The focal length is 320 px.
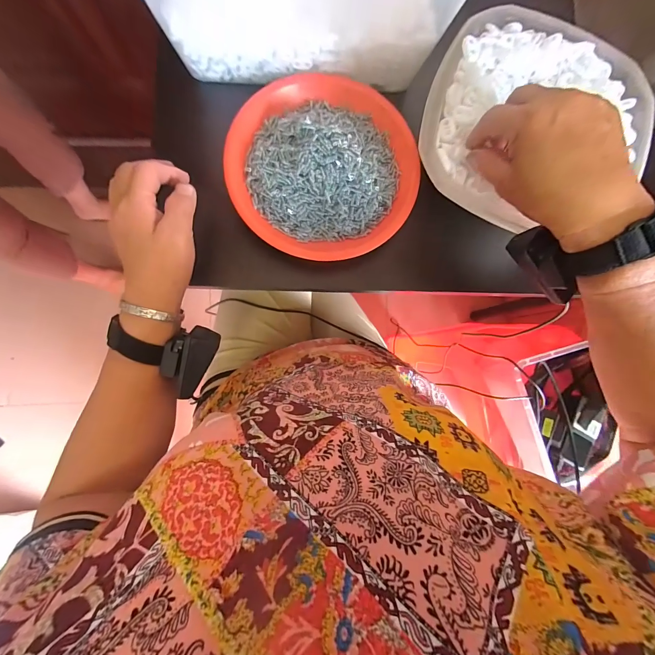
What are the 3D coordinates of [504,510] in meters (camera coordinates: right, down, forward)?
(0.097, 0.101, 0.175)

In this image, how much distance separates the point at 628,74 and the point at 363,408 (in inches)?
16.16

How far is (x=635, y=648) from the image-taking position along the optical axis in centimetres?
13.4

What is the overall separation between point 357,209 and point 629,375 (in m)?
0.271

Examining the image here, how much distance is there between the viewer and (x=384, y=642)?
132mm

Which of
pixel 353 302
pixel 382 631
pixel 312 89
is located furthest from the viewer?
pixel 353 302

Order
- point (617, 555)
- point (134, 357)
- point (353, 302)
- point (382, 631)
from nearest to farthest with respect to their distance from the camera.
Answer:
point (382, 631) < point (617, 555) < point (134, 357) < point (353, 302)

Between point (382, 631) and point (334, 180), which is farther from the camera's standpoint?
point (334, 180)

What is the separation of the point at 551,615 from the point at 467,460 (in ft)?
0.256

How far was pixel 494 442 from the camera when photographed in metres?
0.633

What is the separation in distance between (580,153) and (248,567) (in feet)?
1.050

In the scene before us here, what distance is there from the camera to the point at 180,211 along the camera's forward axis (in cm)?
27.5

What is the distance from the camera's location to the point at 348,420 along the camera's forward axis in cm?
23.6

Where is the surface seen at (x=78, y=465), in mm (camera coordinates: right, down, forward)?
(-229, 127, 293)

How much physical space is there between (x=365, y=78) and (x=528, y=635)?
1.470ft

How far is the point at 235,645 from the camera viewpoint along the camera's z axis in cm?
13.8

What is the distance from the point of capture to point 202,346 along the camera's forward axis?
0.995 ft

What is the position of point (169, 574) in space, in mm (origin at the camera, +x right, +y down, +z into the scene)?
(-81, 127, 163)

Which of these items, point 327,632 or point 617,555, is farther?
point 617,555

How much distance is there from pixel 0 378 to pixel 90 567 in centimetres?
122.7

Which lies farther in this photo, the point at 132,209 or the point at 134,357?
the point at 134,357

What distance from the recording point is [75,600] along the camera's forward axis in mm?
160

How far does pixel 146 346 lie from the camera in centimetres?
29.2
